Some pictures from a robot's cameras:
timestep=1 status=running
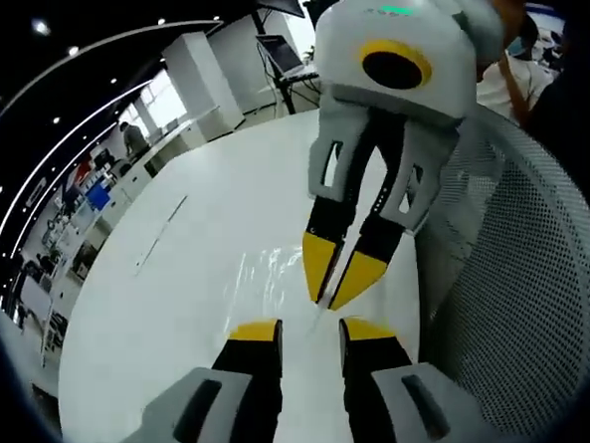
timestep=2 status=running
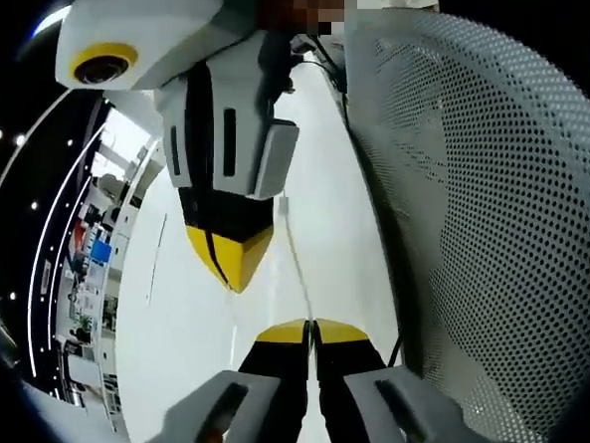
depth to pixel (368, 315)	17 cm
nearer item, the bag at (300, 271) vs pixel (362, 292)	Pixel (362, 292)
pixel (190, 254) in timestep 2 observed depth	39 cm
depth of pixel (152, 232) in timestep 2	64 cm
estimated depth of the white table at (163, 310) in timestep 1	31 cm
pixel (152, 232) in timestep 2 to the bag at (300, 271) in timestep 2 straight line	67 cm
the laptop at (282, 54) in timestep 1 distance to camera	75 cm
